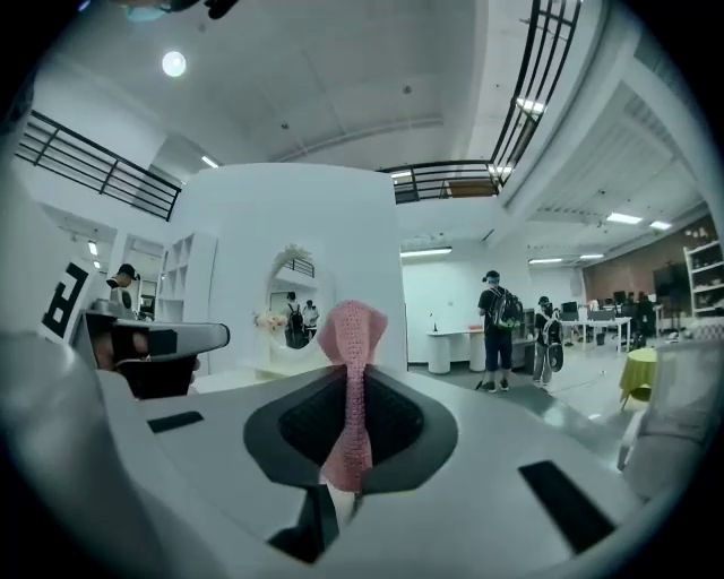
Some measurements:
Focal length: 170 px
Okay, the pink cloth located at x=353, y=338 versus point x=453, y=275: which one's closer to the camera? The pink cloth located at x=353, y=338
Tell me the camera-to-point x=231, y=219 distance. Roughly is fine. ~1.4 m
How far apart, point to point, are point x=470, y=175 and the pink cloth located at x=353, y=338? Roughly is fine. ~3.7 m
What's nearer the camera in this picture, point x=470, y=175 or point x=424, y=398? Point x=424, y=398
